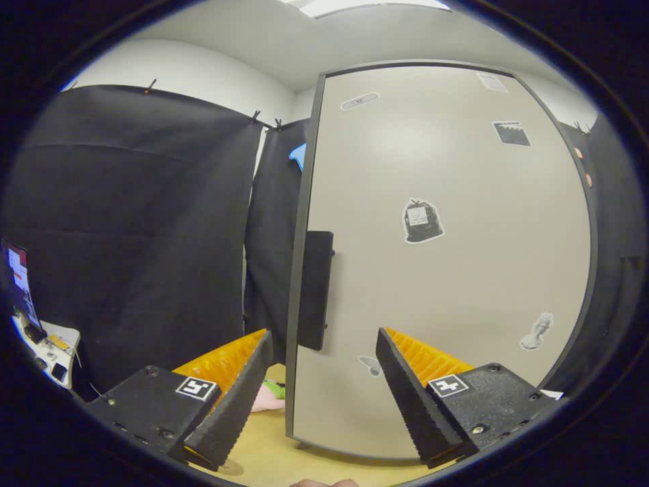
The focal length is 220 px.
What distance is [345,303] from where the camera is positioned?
24.3 centimetres

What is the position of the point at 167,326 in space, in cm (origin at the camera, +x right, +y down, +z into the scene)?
(-67.4, 40.2, 68.9)

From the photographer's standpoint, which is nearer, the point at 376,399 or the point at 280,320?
the point at 376,399

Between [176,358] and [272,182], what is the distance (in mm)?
1092

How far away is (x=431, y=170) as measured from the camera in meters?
0.21

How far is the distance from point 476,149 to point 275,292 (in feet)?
3.03

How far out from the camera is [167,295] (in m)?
0.71

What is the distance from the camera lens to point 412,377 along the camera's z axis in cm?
7.7

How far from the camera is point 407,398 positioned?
0.07 metres

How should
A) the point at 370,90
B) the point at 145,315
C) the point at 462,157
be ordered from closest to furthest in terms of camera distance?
the point at 462,157 < the point at 370,90 < the point at 145,315

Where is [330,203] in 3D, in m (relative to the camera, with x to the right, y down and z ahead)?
(0.007, -0.056, 0.265)

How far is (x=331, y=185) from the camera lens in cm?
26.7

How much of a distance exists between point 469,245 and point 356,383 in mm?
231

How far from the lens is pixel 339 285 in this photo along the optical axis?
249 millimetres

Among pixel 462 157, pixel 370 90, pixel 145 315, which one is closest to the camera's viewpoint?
pixel 462 157

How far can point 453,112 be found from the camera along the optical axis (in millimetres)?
191

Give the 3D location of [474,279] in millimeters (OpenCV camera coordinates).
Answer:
(150, 39, 176)

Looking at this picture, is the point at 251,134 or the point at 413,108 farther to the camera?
the point at 251,134

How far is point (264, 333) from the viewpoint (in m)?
0.13

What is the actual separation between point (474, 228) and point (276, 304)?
882 mm

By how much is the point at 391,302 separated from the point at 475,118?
27.9cm

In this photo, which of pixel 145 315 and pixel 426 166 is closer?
pixel 426 166

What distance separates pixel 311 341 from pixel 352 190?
0.20m
